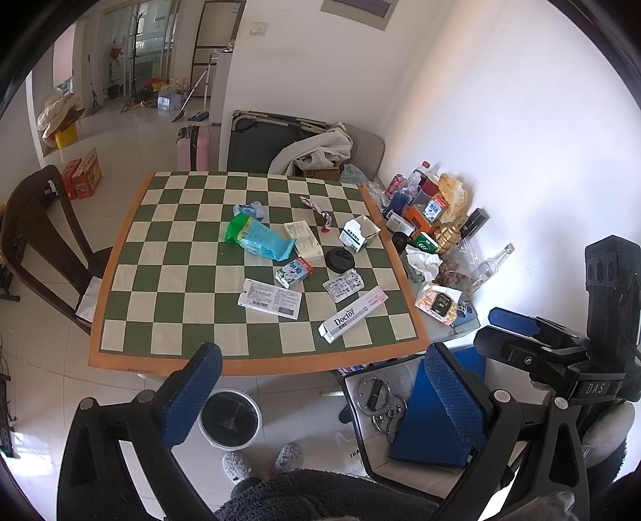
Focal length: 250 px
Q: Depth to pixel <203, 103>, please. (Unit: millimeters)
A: 2204
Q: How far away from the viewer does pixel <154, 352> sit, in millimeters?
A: 324
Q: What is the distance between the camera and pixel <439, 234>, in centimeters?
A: 66.9
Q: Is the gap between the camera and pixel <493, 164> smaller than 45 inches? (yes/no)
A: Yes.
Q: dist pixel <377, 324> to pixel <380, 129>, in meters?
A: 0.971
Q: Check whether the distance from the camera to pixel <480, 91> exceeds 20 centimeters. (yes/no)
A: Yes.
